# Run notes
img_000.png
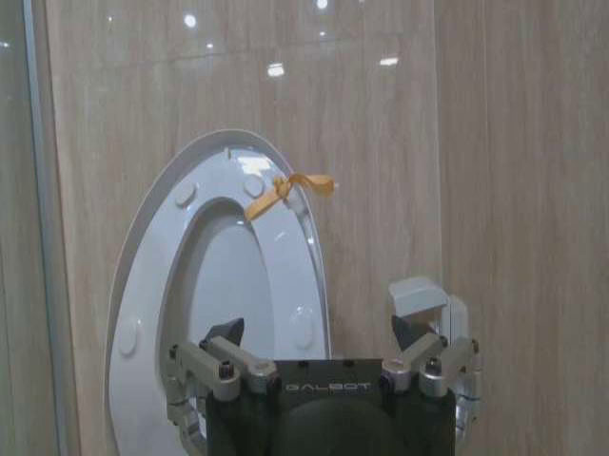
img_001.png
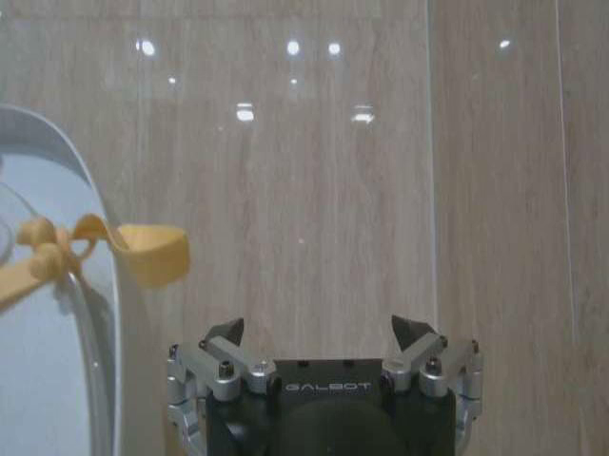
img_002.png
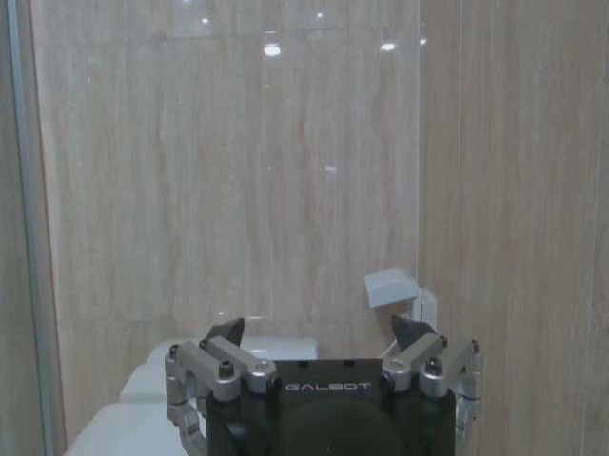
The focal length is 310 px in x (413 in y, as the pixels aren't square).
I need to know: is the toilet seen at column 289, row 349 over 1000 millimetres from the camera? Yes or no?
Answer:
No
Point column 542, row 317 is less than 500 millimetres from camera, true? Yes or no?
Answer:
Yes
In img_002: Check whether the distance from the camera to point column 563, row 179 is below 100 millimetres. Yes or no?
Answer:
No
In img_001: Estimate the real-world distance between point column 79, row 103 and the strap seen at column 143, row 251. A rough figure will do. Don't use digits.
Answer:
Five hundred fifty-five millimetres
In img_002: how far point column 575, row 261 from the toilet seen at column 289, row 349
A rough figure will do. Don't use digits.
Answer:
Five hundred forty-eight millimetres
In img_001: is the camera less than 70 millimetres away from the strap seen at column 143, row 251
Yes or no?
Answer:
No
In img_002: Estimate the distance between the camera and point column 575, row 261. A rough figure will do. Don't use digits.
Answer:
Three hundred three millimetres
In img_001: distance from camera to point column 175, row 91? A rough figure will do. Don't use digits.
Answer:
Five hundred eighty millimetres
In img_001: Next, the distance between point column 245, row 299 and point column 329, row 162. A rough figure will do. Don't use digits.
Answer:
Two hundred thirty-nine millimetres
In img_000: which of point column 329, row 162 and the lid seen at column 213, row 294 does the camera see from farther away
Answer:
Point column 329, row 162
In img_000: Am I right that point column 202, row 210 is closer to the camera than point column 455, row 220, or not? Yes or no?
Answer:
Yes
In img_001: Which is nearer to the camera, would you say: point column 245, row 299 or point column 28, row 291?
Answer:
Point column 28, row 291
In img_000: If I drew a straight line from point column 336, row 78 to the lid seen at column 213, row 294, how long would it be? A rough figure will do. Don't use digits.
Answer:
Five hundred ten millimetres
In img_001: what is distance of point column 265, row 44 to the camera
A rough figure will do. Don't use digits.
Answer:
Five hundred eighty-nine millimetres
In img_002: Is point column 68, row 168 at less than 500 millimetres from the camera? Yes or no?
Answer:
No
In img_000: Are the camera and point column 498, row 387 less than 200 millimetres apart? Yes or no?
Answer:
No
